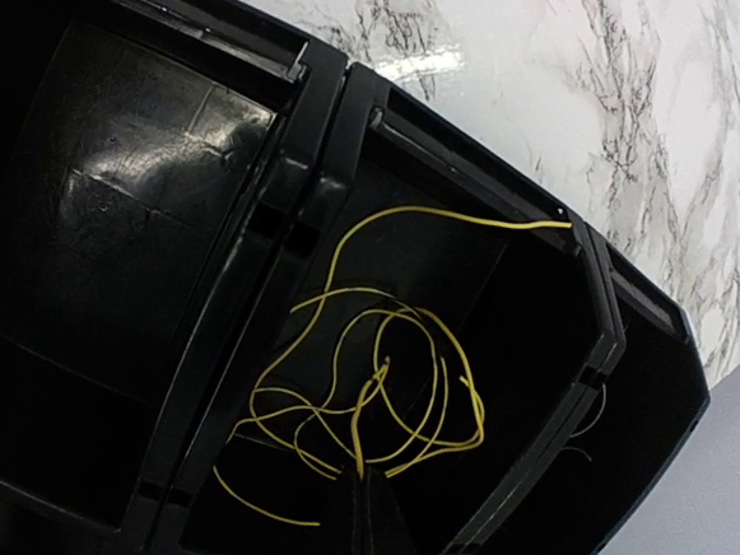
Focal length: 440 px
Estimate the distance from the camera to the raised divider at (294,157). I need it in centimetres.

Roughly 9.5 cm from the viewpoint.

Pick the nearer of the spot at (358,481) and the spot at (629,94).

The spot at (358,481) is nearer.

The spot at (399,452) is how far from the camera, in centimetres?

It's roughly 20.3 cm from the lens.

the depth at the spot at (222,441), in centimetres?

Maybe 11.1 cm.

